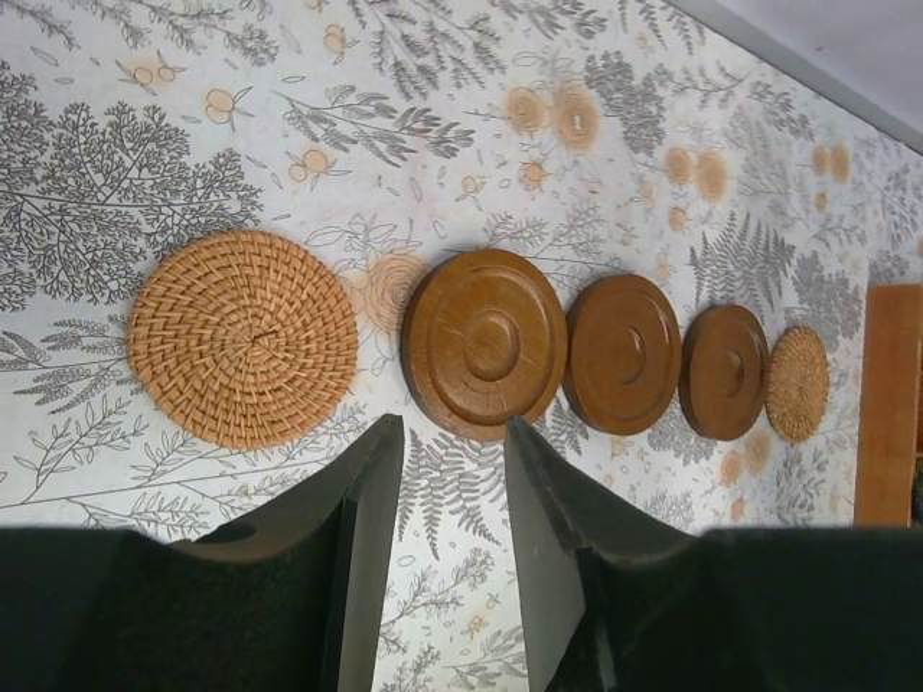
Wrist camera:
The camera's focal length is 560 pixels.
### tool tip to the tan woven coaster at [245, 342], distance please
I'd put it at 0.141 meters.

